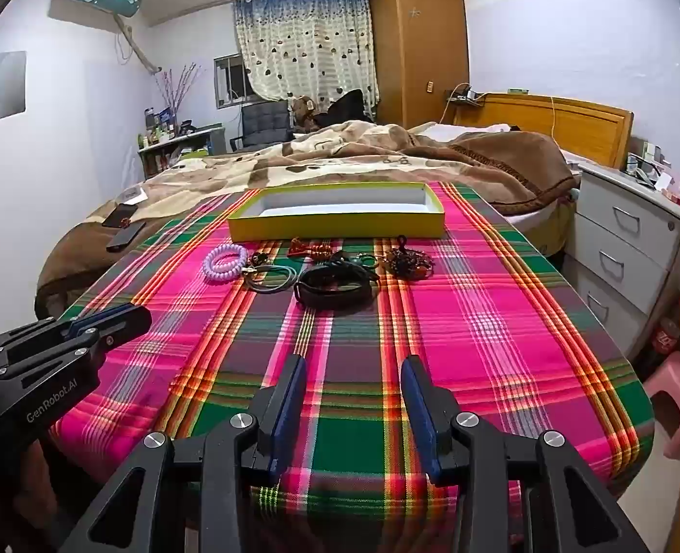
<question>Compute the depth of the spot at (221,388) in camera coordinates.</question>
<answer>17.9 cm from the camera.</answer>
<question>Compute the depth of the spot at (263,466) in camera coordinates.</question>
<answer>6.2 cm from the camera.</answer>
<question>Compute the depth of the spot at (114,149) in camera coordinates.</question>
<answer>167.9 cm from the camera.</answer>
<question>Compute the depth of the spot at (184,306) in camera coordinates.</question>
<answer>26.7 cm from the camera.</answer>
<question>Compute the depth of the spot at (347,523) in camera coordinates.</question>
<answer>10.6 cm from the camera.</answer>
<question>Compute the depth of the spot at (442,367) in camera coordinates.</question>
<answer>18.4 cm from the camera.</answer>
